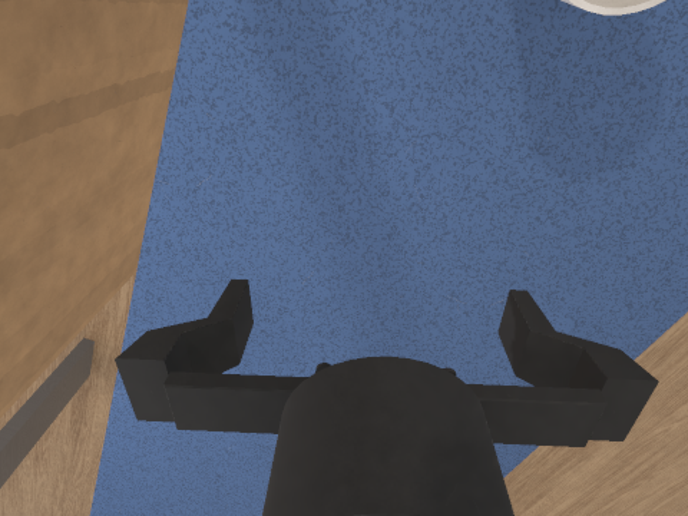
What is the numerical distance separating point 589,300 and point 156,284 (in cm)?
44.0

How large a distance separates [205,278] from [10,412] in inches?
86.94

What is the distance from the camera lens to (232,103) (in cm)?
34.0

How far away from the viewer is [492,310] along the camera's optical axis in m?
0.426

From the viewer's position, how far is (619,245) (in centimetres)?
38.0

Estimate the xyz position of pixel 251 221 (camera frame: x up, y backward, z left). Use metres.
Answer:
(0.035, -0.394, 0.086)

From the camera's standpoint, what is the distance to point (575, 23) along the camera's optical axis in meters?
0.295

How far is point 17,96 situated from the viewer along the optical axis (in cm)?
59.5

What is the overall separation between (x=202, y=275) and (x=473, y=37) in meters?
0.324

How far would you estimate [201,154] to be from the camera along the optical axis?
1.194 ft

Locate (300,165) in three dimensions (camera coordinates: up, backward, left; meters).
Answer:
(0.080, -0.363, 0.037)

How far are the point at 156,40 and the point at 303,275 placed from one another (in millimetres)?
798

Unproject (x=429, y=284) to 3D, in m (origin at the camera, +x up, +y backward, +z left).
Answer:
(-0.026, -0.416, -0.085)

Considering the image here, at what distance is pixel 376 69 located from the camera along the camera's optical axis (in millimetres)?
320

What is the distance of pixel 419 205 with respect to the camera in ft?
1.226

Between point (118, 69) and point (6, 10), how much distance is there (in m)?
0.304

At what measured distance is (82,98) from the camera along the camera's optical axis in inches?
29.24
